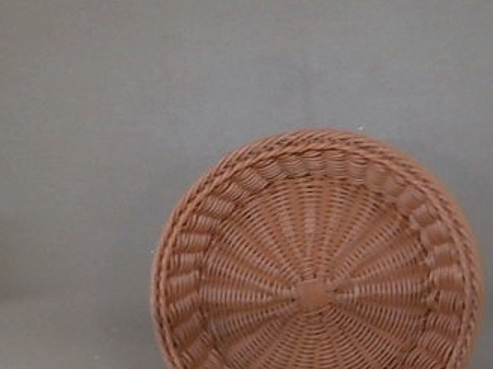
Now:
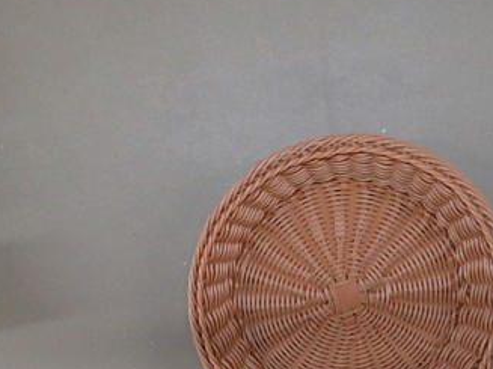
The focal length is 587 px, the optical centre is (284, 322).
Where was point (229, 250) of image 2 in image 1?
[196, 241]
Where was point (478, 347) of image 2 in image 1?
[443, 354]
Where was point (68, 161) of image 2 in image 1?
[38, 141]
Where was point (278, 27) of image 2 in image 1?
[258, 16]
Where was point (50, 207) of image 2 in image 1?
[18, 186]
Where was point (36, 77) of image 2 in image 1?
[9, 52]
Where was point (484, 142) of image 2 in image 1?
[462, 146]
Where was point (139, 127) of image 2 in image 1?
[112, 109]
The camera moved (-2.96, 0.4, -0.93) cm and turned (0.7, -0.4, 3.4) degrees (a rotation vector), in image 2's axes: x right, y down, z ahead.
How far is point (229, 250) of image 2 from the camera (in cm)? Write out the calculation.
In image 1: (196, 241)
Lens distortion: small
With the camera's turn undone = (196, 241) rotated by (-0.7, 0.4, -3.4) degrees = (196, 254)
Parallax in x = 196 - 229 = -33 px
Pixels from centre = 196 - 284 = -88 px
Depth = (focal length · move right - pixels from centre · move ahead) / parallax = (587 · (-2.96) - (-88) · (-0.93)) / (-33) = (-1737.52 - 81.84) / (-33) = -1819.36 / (-33) = 55.1 cm
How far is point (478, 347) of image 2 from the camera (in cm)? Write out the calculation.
In image 1: (443, 354)
Lens distortion: small
With the camera's turn undone = (443, 354) rotated by (-0.7, 0.4, -3.4) degrees = (449, 352)
Parallax in x = 449 - 478 = -29 px
Pixels from centre = 449 - 284 = 165 px
Depth = (focal length · move right - pixels from centre · move ahead) / parallax = (587 · (-2.96) - 165 · (-0.93)) / (-29) = (-1737.52 - (-153.45)) / (-29) = -1584.07 / (-29) = 54.6 cm
